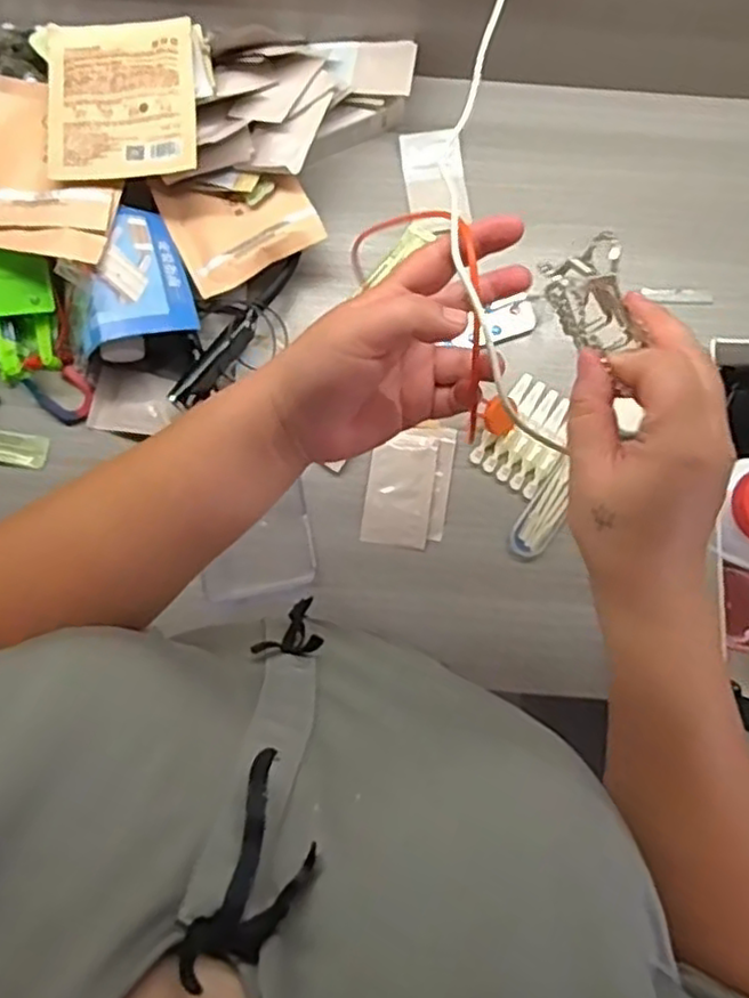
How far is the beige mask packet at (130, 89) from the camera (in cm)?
56.0
